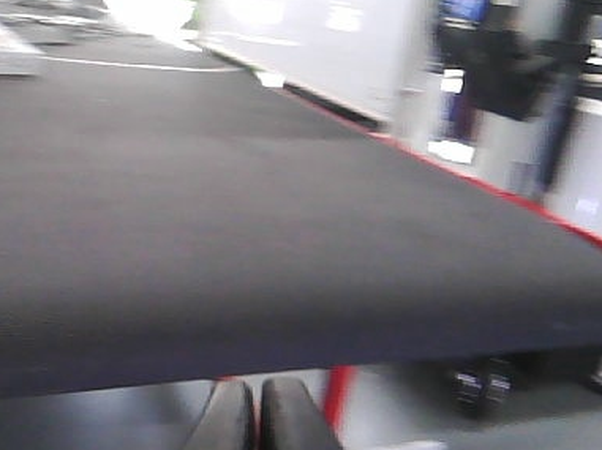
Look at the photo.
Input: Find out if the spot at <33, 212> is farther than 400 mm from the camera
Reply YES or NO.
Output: YES
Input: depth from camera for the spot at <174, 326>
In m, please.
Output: Around 0.626 m.
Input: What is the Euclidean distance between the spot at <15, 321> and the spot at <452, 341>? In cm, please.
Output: approx 39.6 cm
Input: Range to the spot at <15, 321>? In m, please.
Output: It's roughly 0.578 m from the lens.
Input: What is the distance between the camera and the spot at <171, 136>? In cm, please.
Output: I'd say 117.7 cm.
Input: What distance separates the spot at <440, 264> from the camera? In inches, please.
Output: I'd estimate 31.1 in.
